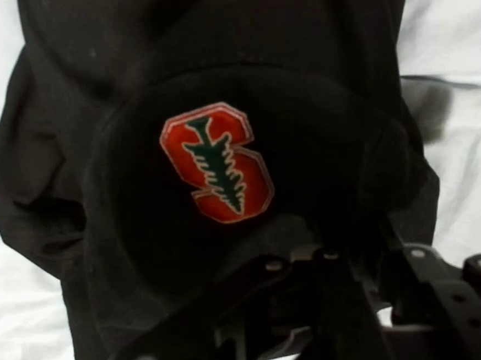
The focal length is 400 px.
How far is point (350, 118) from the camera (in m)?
0.148
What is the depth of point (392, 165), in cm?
15.6
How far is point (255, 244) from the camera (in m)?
0.161
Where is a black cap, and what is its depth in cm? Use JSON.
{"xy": [216, 165], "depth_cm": 15.0}
